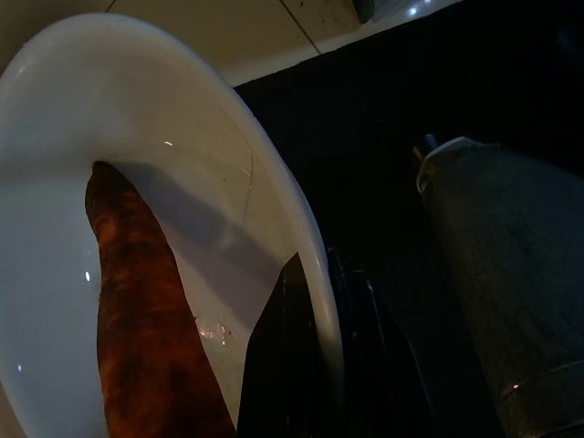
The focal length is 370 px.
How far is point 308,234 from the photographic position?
2.83 inches

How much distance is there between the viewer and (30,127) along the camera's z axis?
126 millimetres

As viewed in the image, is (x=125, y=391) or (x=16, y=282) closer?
(x=125, y=391)

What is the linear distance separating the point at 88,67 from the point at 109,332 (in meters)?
0.076

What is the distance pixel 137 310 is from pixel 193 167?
0.164 ft

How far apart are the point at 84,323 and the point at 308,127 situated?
50.2cm

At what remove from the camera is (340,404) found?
0.068m

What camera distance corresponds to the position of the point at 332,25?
0.580m

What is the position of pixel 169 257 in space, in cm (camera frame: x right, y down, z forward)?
(-4.2, 1.3, 12.1)

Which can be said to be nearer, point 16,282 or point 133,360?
point 133,360

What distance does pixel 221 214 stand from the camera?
12.7 centimetres

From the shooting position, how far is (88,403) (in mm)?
157

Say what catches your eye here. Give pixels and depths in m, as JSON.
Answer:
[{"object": "white bowl", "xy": [183, 156], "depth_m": 0.127}, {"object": "carrot", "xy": [147, 319], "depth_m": 0.102}]

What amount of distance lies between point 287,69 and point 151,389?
23.20 inches

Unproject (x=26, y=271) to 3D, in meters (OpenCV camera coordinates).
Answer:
(-0.112, 0.022, 0.152)

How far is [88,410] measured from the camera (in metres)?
0.156

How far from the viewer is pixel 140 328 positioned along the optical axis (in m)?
0.100
